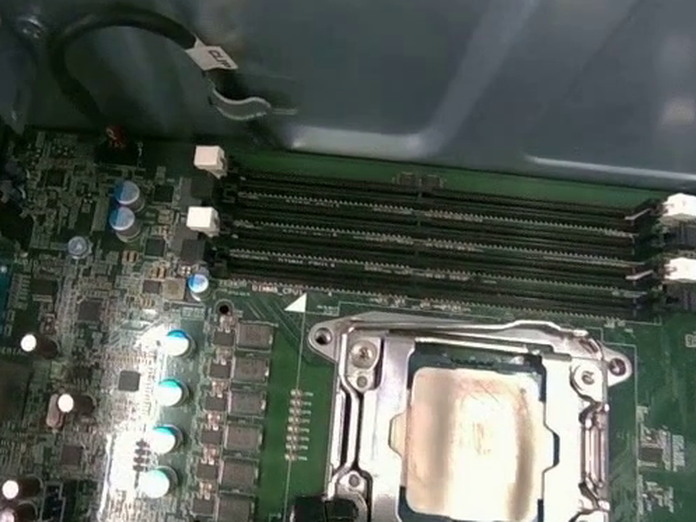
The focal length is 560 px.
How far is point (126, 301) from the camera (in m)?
0.178
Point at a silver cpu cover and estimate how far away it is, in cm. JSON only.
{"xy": [469, 428], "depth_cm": 16.4}
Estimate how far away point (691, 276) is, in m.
0.163
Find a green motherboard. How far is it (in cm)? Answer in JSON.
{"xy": [109, 302], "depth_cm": 17.8}
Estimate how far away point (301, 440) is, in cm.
17.0
